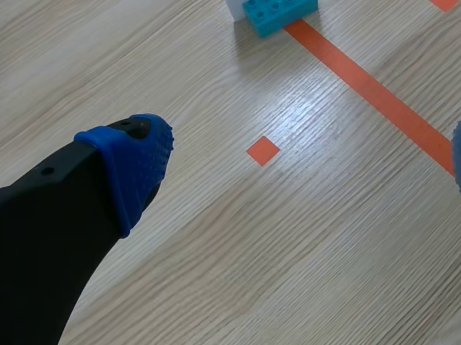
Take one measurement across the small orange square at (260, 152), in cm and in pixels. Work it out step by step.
True span ≈ 2.0 cm
Endpoints: (254, 159), (271, 142)
Span in the image = sqrt((271 - 254)^2 + (159 - 142)^2) = 24 px
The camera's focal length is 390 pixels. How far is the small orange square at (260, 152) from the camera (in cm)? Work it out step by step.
Distance = focal length * true span / span in the image = 390 * 2.0 / 24 = 32.5 cm
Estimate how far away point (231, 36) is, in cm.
37.7
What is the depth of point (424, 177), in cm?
29.5
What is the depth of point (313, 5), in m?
0.367
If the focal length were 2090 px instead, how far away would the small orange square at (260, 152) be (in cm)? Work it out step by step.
Distance = focal length * true span / span in the image = 2090 * 2.0 / 24 = 174.2 cm
